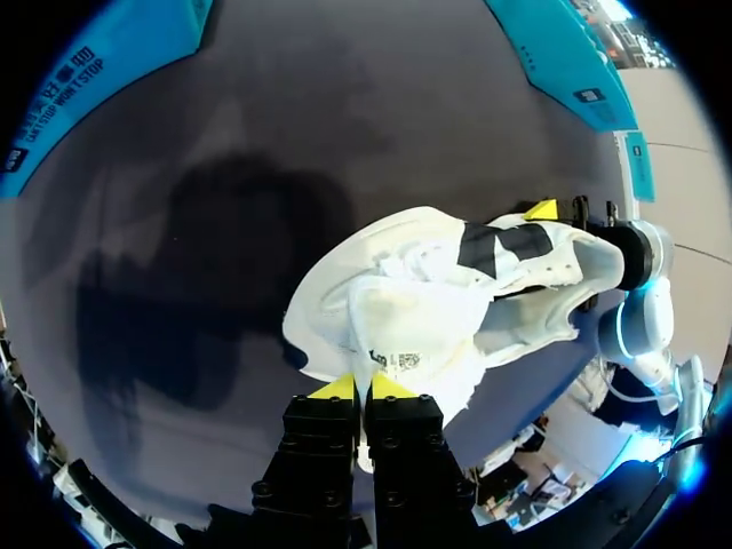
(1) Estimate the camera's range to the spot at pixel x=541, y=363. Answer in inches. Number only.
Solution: 12
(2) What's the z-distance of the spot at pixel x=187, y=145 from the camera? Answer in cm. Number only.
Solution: 12
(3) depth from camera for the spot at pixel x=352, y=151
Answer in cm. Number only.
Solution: 16
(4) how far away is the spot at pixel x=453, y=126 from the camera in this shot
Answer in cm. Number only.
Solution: 18
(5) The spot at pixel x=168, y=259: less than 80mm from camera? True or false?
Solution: False.
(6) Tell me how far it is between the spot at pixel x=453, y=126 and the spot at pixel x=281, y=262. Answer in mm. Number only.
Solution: 191
